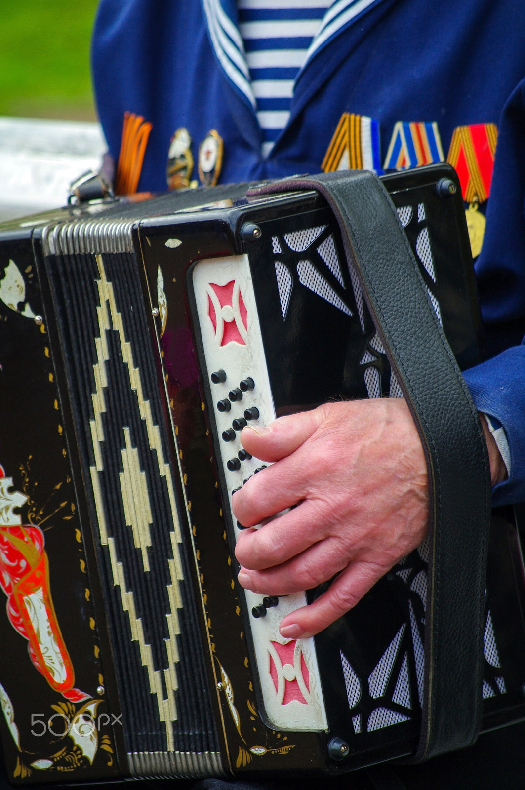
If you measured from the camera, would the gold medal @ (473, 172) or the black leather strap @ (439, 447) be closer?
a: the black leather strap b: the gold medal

a: the black leather strap

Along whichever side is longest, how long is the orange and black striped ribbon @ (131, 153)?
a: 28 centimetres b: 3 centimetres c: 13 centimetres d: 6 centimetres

d: 6 centimetres

